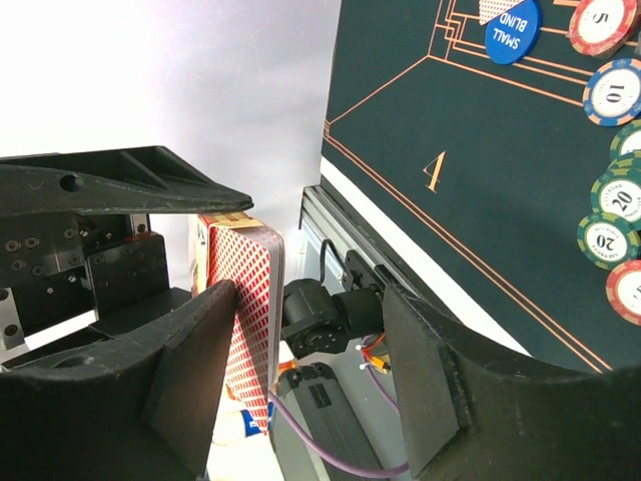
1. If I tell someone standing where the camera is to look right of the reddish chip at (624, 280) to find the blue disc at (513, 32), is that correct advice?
no
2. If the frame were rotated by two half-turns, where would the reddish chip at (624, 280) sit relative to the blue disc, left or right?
right
